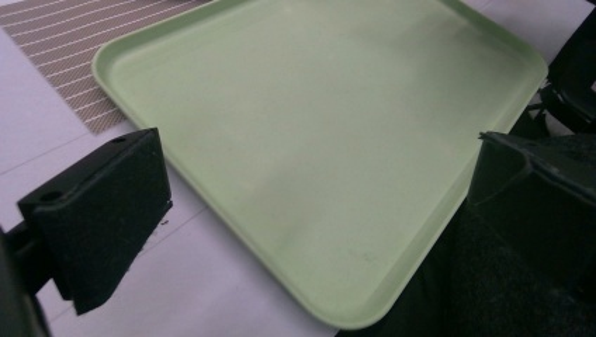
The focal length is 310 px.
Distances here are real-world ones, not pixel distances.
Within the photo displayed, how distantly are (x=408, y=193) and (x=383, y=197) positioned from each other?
2.1cm

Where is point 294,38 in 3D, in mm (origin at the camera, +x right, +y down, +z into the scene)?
(-2, -121, 283)

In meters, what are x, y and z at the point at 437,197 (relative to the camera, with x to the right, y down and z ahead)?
(0.105, 0.022, 0.225)

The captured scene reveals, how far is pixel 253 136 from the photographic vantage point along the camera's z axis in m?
0.220

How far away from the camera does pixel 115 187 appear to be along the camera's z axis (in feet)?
0.220

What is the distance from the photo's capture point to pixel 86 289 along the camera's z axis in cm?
6.1

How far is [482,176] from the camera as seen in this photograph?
0.272ft

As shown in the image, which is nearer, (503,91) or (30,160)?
(30,160)

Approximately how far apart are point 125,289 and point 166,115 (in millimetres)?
116

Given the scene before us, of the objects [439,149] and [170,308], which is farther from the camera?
[439,149]

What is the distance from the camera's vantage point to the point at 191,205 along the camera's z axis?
7.50 inches

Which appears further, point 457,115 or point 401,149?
point 457,115

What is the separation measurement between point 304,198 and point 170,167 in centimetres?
9.1

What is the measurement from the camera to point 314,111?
0.243 metres

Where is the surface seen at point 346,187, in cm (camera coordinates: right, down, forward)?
(3.5, 1.4, 21.4)

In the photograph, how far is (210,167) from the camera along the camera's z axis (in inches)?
7.94

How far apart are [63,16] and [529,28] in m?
0.506

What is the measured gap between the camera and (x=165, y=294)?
0.532ft

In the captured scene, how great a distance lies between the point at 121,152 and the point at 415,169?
0.210 m

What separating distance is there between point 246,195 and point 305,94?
0.103 metres

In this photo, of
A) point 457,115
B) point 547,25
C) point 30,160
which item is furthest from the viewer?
point 547,25

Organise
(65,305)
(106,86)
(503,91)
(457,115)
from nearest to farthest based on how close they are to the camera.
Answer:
(65,305)
(106,86)
(457,115)
(503,91)

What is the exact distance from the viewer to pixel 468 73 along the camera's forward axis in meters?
0.308
